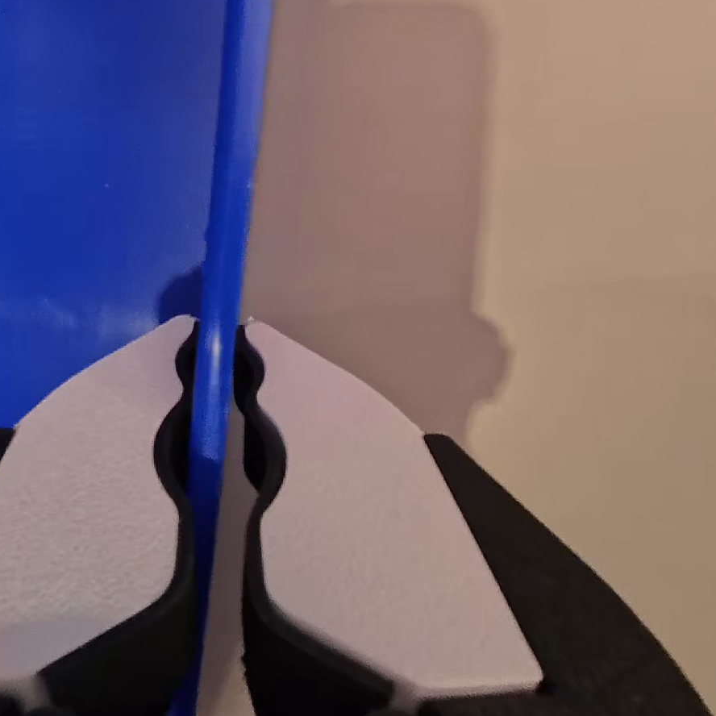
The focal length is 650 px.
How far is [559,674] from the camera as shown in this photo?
0.069 meters

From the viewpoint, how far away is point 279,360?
11.1 cm

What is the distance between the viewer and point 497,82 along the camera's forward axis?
0.180 metres

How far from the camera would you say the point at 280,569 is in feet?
0.240

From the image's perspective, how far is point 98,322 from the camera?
0.600 feet

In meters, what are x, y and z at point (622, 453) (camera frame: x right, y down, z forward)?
(0.068, 0.027, 0.198)

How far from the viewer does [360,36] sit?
17.7 cm

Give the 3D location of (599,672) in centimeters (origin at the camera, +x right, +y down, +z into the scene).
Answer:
(2.2, 3.1, 6.9)

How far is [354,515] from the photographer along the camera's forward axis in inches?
3.23

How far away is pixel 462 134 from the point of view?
0.182 m

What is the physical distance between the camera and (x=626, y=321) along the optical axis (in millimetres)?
192
